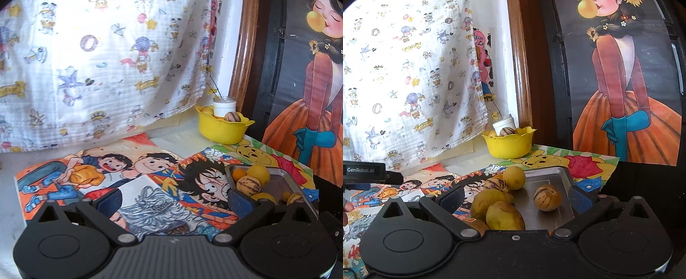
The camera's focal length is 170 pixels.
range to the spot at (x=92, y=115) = 305 millimetres
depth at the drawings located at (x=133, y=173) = 339 millimetres
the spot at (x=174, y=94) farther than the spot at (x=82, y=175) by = 208 millimetres
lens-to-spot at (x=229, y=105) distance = 518 millimetres
